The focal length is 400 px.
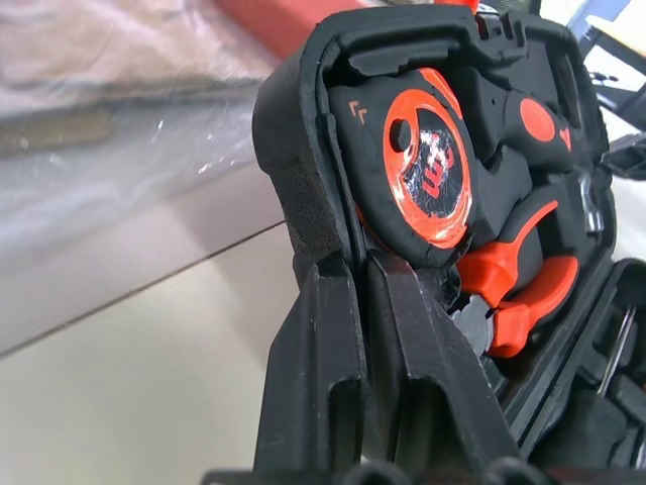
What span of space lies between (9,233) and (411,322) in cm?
15.1

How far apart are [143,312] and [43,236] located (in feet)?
0.162

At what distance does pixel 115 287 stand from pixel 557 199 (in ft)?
0.635

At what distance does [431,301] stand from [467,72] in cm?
10.5

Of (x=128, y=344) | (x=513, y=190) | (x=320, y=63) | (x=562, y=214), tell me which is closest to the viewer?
(x=320, y=63)

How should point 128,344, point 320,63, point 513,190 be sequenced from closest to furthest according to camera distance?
point 320,63
point 128,344
point 513,190

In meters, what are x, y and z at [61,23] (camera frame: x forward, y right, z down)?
(0.213, -0.143, -0.120)

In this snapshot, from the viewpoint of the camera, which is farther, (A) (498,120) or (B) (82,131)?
(B) (82,131)

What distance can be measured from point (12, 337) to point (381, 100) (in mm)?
134

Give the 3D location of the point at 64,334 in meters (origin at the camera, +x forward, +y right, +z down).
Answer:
(0.129, -0.085, 0.030)

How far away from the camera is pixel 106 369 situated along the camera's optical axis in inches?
4.97

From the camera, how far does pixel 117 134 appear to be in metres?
0.190

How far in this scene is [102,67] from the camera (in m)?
0.197

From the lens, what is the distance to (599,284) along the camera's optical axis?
0.647 ft

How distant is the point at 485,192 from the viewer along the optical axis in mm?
142

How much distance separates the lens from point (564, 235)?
186 mm

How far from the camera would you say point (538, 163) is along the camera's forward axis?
174 mm

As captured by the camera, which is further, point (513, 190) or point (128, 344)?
point (513, 190)

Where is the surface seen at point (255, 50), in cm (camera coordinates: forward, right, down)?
(28.0, -4.7, -13.8)

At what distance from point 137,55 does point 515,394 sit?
24.5 centimetres

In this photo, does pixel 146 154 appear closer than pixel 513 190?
No

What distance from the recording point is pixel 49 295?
13.5 cm

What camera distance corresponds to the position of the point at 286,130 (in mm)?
95
